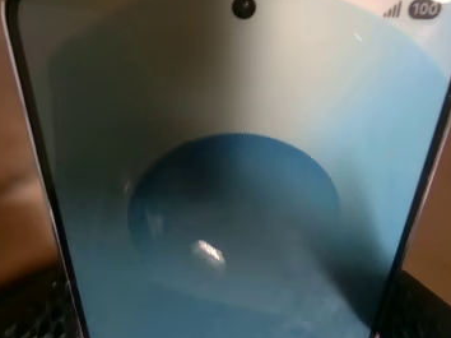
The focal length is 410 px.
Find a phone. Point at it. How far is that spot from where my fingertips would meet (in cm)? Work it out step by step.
Where the fingertips would meet: pixel (226, 290), depth ≈ 9.5 cm
Phone: pixel (242, 84), depth ≈ 6.4 cm
Ahead = object depth − fingertip depth = 6.4 − 9.5 = -3.1 cm
Right of the fingertips ≈ 0.3 cm
Down from the fingertips ≈ -4.3 cm
Distance = √(ahead² + right² + down²) = √((-3.1)² + 0.3² + (-4.3)²) = 5.3 cm
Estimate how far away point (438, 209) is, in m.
0.812
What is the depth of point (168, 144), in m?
0.069
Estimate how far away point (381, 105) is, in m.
0.066
